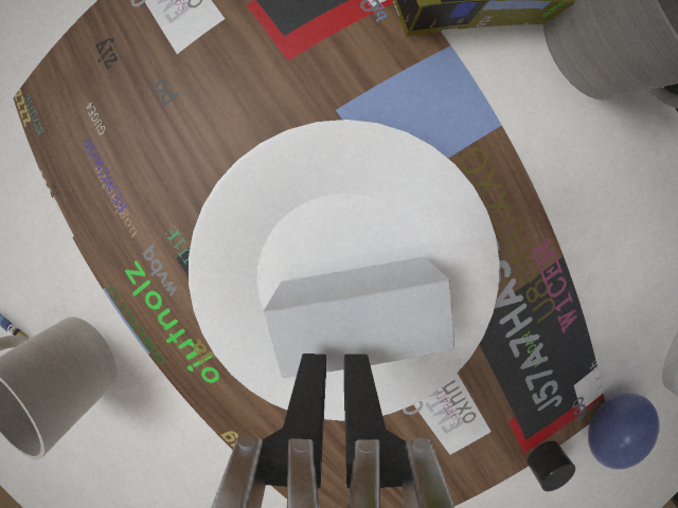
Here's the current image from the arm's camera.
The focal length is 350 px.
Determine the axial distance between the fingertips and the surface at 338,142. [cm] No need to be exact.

6 cm

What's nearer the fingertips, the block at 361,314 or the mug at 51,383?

The block

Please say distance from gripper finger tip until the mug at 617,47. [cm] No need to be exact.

22 cm

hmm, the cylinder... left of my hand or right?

Right

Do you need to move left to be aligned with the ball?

No

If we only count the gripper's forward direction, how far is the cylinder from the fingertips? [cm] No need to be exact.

3 cm

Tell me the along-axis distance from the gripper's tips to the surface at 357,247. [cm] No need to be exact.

6 cm

